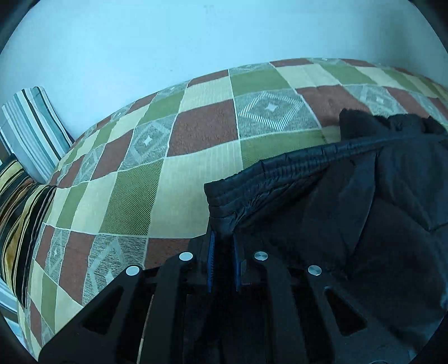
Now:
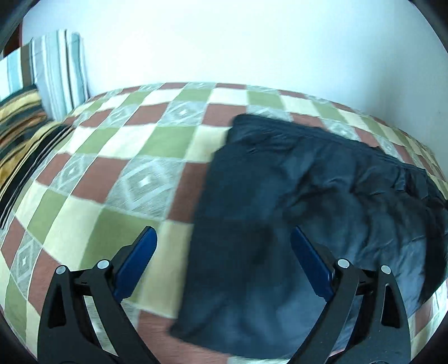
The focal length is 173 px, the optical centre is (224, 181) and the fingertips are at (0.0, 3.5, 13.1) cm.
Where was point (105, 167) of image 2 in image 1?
[77, 249]
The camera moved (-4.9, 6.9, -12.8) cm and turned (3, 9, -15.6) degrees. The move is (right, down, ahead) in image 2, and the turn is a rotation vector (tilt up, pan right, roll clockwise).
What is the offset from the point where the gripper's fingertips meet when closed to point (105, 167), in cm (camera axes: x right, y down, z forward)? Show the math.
In image 1: (77, 249)
Lens distortion: too large to triangulate
Estimated depth ≈ 25.5 cm
Right of the camera ≈ -21.0 cm
Down from the camera ≈ -2.6 cm
From the fingertips = (right, down, depth) - fingertips = (-21.0, -2.6, 25.5) - (0.0, 3.5, 13.1) = (-21.0, -6.1, 12.4) cm
Between the fingers? no
